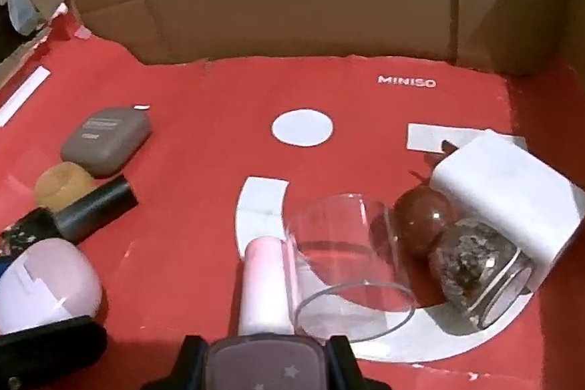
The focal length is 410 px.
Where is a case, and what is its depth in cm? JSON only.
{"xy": [46, 292], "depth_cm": 12.7}
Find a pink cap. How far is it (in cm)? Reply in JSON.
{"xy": [263, 285], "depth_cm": 13.0}
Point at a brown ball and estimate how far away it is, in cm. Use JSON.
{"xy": [427, 215], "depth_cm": 13.7}
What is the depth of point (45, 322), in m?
0.123
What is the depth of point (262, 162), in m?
0.200
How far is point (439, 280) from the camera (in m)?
0.134
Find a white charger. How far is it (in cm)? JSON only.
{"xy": [510, 188], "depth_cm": 13.1}
